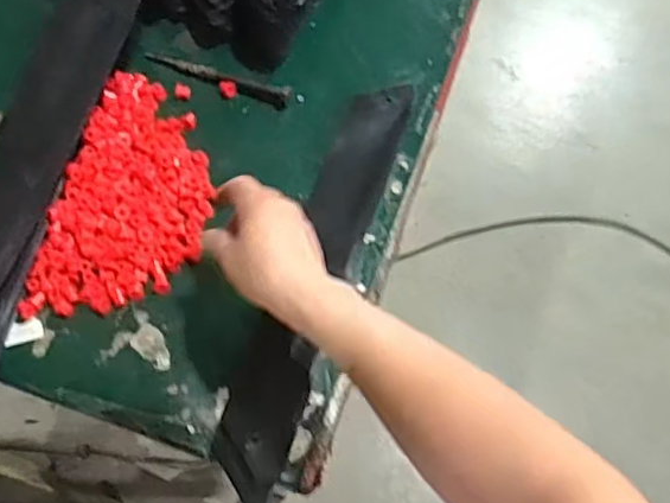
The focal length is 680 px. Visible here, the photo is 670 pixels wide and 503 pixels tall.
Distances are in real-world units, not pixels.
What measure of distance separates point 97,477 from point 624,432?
42.87 inches

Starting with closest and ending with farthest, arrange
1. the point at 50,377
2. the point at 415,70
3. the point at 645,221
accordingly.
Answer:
the point at 50,377 < the point at 415,70 < the point at 645,221

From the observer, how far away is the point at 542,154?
166.1 centimetres

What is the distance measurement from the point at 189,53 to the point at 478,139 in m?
0.999

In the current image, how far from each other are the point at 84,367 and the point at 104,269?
0.089 metres

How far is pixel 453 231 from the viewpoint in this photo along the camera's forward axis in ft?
5.189

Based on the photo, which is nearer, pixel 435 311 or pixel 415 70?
pixel 415 70

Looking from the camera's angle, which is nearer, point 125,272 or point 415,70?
point 125,272

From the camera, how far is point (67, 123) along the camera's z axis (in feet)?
2.128

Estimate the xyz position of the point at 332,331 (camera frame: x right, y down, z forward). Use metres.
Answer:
(-0.002, 0.052, 0.438)

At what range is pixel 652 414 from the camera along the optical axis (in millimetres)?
1432

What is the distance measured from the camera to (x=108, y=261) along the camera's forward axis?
1.994 feet

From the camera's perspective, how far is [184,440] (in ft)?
1.797

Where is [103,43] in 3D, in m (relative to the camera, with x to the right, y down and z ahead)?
(-0.227, -0.202, 0.673)

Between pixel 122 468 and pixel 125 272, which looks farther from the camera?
pixel 122 468

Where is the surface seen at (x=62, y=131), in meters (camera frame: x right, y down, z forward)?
(-0.258, -0.113, 0.644)

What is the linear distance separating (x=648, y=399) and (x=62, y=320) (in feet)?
4.115

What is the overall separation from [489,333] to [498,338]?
0.023m

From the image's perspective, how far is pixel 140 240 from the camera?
618 millimetres

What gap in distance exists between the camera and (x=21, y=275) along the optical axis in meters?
0.593

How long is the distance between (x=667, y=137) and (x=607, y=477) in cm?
147.1

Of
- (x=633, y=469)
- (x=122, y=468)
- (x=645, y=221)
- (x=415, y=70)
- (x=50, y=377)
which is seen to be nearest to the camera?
(x=50, y=377)

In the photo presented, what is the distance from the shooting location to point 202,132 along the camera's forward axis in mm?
686
